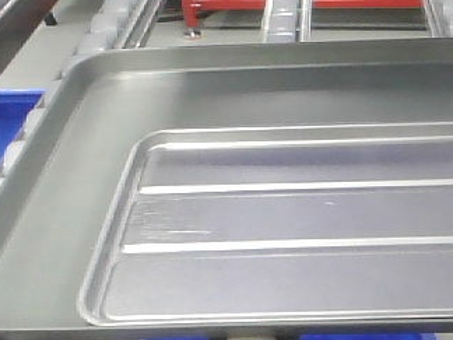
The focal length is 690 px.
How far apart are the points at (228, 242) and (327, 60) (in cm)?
19.2
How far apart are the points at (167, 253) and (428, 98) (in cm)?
20.4
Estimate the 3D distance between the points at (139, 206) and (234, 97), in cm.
12.3
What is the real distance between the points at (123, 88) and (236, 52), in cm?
8.4
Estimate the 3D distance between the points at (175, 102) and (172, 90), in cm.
1.8
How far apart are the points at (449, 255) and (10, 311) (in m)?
0.208
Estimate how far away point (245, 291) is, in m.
0.319
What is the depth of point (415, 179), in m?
0.384
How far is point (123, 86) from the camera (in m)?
0.488
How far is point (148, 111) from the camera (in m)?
0.456
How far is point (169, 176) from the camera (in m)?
0.389
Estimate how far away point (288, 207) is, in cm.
36.7
